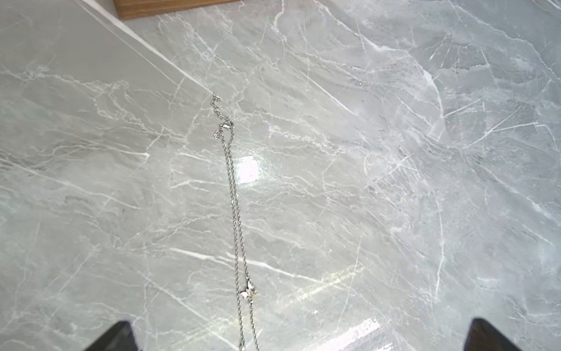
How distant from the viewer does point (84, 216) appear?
0.240 m

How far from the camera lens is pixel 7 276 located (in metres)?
0.224

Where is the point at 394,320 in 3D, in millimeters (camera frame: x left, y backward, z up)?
(-102, -307, -119)

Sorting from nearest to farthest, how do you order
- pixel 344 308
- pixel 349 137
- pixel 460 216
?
pixel 344 308 → pixel 349 137 → pixel 460 216

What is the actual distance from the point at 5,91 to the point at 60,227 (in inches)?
3.58

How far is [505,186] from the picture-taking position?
1.221 feet

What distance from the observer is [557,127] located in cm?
41.6

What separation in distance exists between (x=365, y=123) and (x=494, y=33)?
23.7cm

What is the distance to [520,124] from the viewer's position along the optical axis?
1.290 feet

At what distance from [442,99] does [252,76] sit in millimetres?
214

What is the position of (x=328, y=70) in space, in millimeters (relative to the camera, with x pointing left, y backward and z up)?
(-46, -315, 95)

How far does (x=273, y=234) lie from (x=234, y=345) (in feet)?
0.258

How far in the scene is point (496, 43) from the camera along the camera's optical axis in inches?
15.66

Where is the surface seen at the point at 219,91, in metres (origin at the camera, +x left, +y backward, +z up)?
(0.050, -0.279, 0.065)

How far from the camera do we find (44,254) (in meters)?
0.231

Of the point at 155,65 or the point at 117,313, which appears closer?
the point at 117,313

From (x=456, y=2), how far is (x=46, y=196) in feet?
1.465

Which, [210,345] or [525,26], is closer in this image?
[210,345]

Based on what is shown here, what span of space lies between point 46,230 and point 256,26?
0.212 meters

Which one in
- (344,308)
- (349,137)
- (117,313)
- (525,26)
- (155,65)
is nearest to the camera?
(117,313)

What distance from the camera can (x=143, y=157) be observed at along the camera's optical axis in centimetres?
25.5

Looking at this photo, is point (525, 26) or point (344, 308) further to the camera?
point (525, 26)

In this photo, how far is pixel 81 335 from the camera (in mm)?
233
